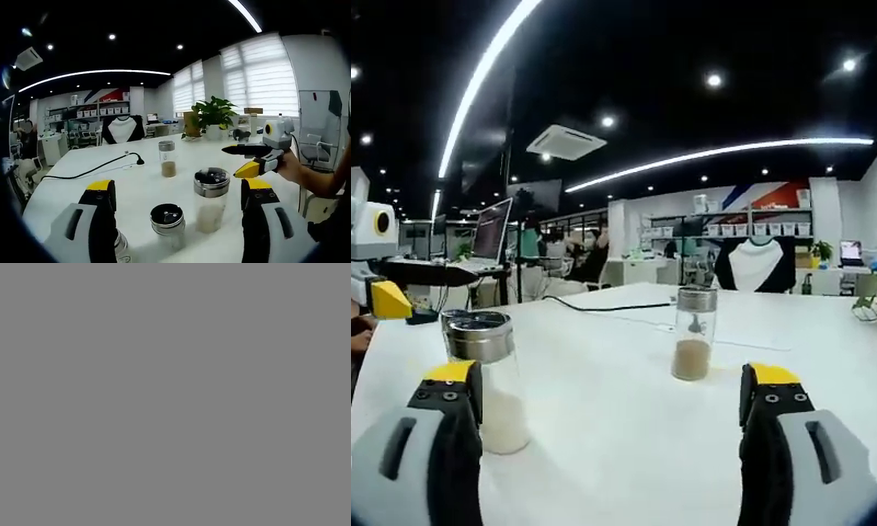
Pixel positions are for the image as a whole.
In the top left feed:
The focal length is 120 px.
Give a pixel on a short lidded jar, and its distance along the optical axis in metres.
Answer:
[167,218], 0.109 metres

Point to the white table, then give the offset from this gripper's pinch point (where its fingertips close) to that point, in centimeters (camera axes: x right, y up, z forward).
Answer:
[137, 189], offset (-12.5, -12.9, 18.0)

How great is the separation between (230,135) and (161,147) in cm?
88.9

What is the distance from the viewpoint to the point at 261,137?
2.847ft

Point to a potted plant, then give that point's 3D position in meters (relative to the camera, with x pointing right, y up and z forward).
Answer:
[214, 115], at (0.279, 0.117, 0.892)

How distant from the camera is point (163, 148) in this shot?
37.1 cm

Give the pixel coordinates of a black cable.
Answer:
(141, 161)

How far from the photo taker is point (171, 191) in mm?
301

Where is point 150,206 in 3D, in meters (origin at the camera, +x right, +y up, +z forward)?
(-0.071, -0.186, 0.230)

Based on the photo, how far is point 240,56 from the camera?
1966 mm

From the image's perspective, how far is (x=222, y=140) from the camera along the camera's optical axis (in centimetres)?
89.2

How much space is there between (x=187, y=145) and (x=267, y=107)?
1.952m

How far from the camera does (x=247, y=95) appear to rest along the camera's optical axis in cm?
204.2

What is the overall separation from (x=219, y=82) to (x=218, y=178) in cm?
289.9

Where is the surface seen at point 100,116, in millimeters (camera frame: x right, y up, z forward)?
(-3229, 578, 3939)

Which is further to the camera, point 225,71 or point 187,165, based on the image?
point 225,71

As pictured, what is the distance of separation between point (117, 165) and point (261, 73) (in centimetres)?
262.5

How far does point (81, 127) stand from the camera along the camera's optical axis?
3525 millimetres

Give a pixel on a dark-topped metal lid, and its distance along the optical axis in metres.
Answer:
[211, 180], 0.142 metres

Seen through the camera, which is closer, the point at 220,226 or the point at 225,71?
the point at 220,226

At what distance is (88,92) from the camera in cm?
378.0

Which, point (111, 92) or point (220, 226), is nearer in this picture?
point (220, 226)
